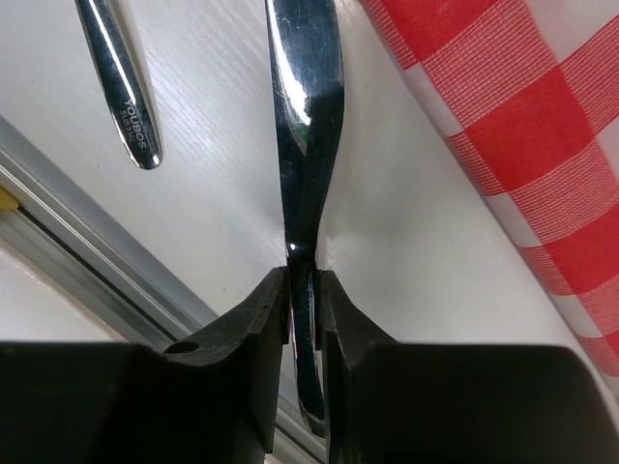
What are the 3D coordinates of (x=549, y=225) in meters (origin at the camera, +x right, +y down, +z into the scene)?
(0.086, -0.001, 0.140)

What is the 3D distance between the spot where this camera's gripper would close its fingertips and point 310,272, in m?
0.006

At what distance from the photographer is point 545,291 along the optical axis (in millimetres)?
172

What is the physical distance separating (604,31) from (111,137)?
0.580 feet

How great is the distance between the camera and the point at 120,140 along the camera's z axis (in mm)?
153

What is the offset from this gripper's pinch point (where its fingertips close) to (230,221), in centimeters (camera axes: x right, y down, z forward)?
(-3.2, -2.2, 1.6)

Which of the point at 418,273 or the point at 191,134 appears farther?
the point at 418,273

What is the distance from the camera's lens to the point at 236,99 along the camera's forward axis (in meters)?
0.14

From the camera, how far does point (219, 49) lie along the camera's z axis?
0.448 feet

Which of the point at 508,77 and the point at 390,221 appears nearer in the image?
the point at 508,77

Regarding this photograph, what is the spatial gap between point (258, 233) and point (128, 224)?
59mm

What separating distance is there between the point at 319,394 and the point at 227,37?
0.14 m

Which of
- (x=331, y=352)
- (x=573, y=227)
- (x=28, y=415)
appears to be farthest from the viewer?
(x=573, y=227)

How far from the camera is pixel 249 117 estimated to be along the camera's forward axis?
14.6cm

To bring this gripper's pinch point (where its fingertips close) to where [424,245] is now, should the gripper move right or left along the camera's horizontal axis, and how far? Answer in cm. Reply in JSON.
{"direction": "right", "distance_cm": 5.2}

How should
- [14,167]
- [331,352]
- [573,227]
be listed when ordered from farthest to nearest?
[14,167], [573,227], [331,352]

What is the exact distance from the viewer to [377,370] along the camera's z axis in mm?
32

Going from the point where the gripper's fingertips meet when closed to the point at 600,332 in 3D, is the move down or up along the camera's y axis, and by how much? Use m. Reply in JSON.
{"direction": "down", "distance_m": 0.025}

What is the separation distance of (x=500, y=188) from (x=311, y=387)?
0.11m

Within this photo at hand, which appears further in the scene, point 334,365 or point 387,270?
point 387,270

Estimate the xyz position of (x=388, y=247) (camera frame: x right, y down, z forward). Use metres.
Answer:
(0.031, 0.008, 0.167)

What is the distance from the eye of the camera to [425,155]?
0.491 ft

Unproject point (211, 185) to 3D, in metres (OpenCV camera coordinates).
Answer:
(-0.045, -0.018, 0.159)

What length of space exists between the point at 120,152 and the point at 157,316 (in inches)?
3.30

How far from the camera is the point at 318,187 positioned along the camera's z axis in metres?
0.13

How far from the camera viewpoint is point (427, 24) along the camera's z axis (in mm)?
114

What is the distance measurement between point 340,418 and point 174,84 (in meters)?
0.13
